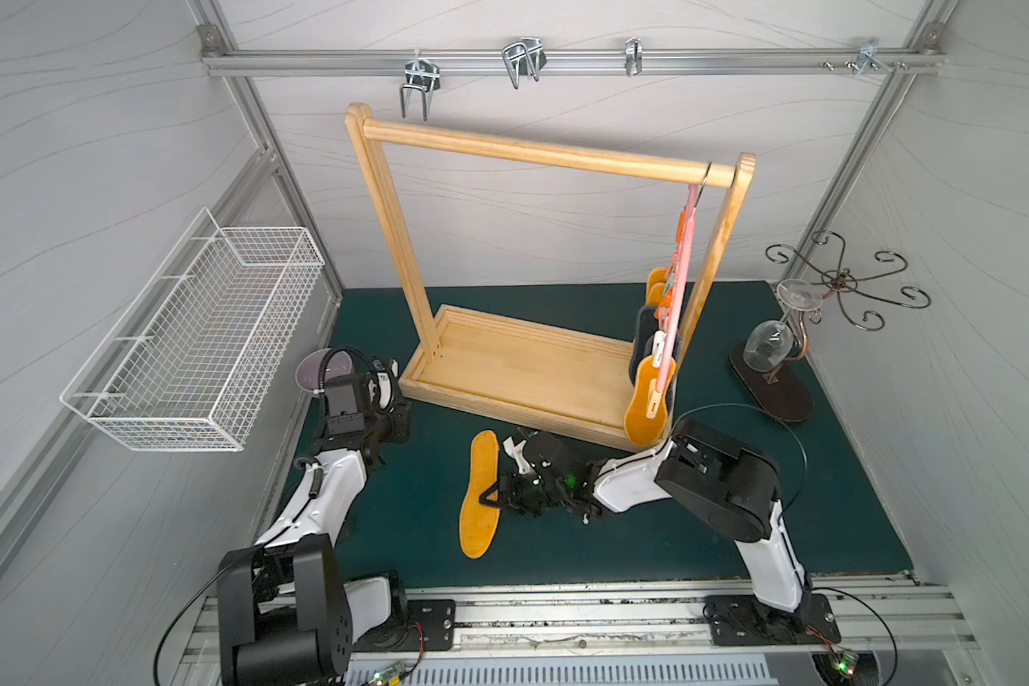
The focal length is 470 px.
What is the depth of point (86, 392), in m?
0.563
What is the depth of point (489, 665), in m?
0.719
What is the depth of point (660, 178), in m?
0.594
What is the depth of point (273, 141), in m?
0.933
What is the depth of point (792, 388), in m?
1.035
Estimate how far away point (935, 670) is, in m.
0.728
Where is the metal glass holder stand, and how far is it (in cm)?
(788, 387), 103.6 cm
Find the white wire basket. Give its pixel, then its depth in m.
(196, 354), 0.703 m
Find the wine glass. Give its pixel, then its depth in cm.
(769, 346), 87.0 cm
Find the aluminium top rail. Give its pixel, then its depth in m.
(843, 60), 0.813 m
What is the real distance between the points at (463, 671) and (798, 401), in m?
0.818
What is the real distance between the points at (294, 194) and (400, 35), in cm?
41.7
